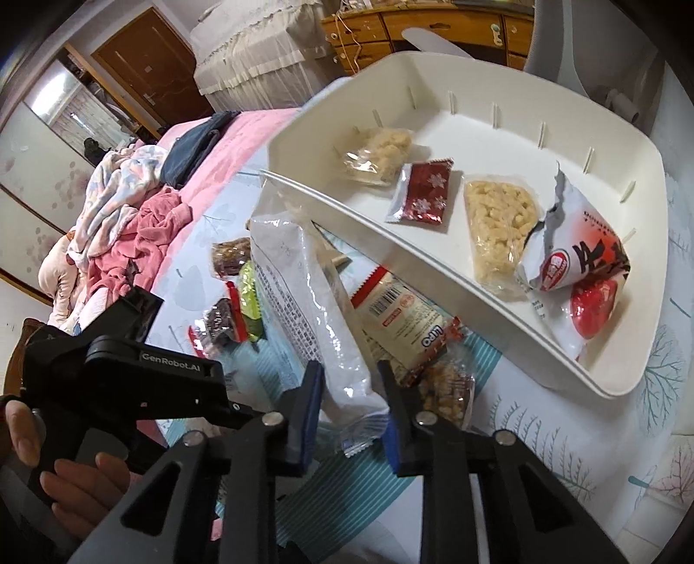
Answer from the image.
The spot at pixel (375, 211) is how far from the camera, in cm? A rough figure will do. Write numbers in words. Twenty-three centimetres
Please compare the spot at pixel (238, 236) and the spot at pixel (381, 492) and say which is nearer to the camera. The spot at pixel (381, 492)
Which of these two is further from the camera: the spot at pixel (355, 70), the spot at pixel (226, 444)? The spot at pixel (355, 70)
